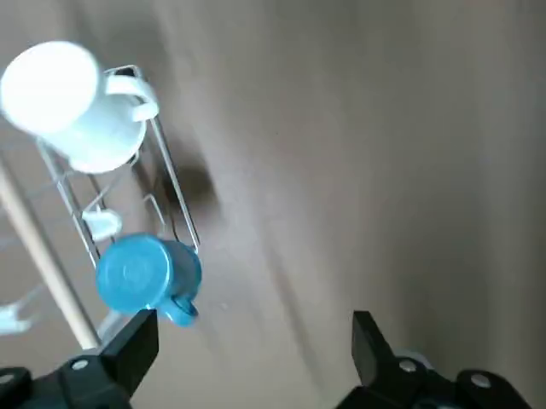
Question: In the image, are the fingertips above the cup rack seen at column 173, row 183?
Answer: No.

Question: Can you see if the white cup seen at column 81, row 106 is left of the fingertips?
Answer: Yes.

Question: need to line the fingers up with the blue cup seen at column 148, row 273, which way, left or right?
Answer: Left.

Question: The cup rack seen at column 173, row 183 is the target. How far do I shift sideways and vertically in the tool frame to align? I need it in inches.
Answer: 4.6 inches to the left, 2.0 inches up.

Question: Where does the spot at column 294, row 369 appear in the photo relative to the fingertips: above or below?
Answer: Below.

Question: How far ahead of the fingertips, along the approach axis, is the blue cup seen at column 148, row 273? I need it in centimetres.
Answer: 10.8 centimetres.

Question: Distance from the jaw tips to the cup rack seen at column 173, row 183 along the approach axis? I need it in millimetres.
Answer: 248 millimetres.

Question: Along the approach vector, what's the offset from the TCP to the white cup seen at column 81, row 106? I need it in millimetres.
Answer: 67 millimetres.

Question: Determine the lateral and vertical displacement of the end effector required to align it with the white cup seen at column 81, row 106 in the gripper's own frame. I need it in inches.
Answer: 4.6 inches to the left, 4.3 inches up.

